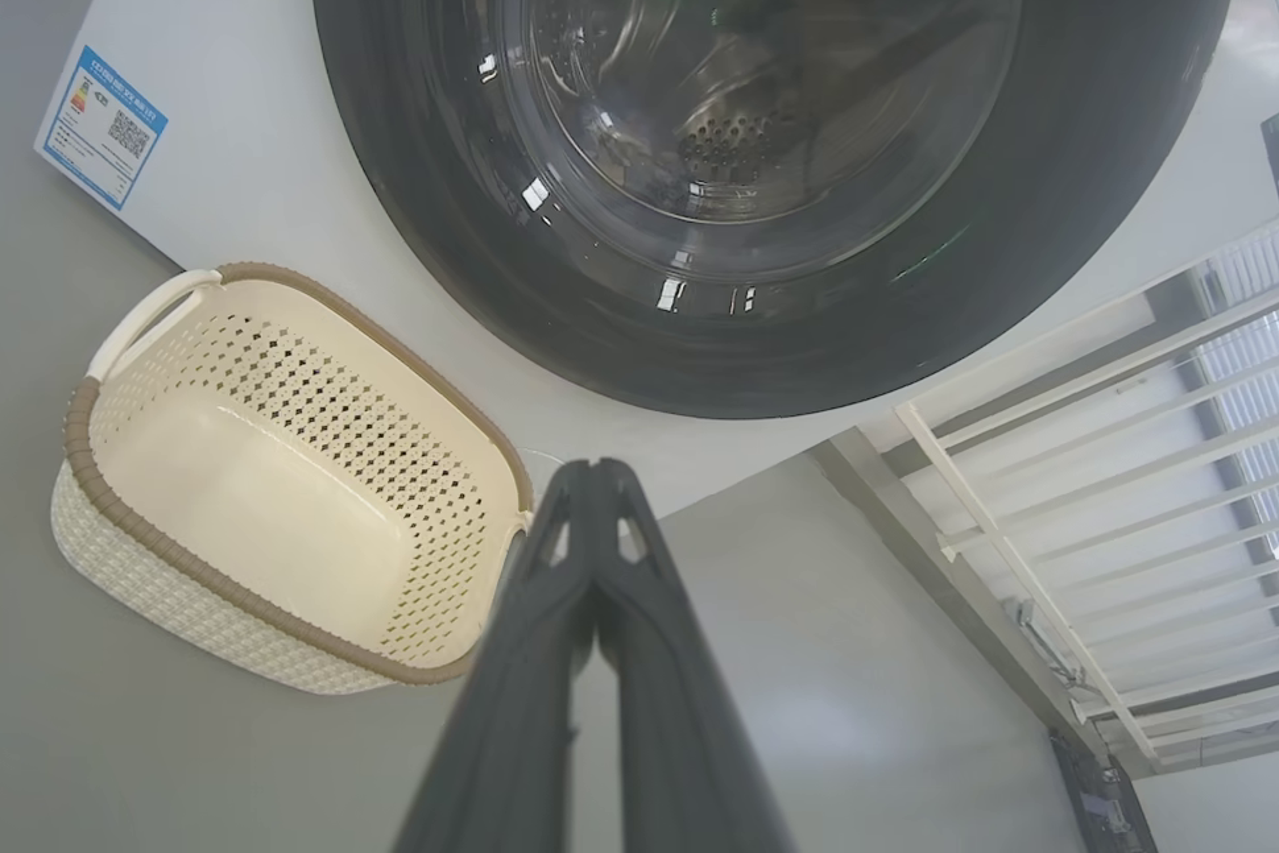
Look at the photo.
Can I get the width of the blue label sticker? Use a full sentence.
The breadth of the blue label sticker is about 0.073m.

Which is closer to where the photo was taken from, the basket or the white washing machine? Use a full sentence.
Comparing the basket and the white washing machine, the smaller distance from the camera belongs to the white washing machine.

